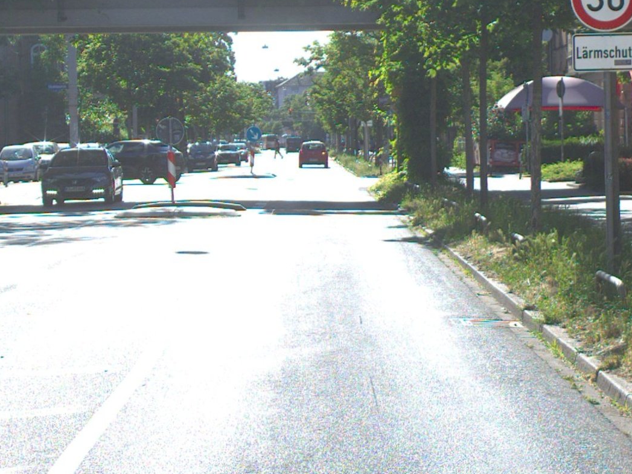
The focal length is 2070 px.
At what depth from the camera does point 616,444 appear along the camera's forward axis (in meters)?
11.2

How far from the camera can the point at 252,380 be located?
13.7m

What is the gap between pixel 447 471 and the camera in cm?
1014

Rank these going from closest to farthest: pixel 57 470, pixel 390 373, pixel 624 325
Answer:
pixel 57 470 → pixel 390 373 → pixel 624 325

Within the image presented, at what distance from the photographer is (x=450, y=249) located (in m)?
30.1

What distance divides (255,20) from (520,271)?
3384 cm

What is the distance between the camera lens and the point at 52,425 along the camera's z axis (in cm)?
1129

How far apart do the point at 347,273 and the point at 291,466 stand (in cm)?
1446

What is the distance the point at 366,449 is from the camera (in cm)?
1078

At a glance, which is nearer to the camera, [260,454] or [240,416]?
[260,454]

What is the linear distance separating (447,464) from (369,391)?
10.2 ft

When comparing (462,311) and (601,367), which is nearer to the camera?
(601,367)

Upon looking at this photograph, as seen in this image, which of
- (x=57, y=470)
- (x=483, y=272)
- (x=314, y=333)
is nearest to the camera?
(x=57, y=470)

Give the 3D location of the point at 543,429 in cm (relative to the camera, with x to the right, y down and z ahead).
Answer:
(128, 107, 1164)

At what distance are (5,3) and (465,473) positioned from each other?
153 ft

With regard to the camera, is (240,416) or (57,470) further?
(240,416)

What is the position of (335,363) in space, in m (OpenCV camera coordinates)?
(0.14, 0.90, 14.93)

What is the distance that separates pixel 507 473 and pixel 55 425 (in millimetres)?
2651

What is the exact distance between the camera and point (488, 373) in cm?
1452

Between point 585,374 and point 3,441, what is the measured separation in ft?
17.3

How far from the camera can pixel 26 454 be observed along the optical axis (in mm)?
10399

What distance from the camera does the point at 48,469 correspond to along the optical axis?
31.9 ft

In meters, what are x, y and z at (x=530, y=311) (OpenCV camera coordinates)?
(2.03, 0.71, 19.60)
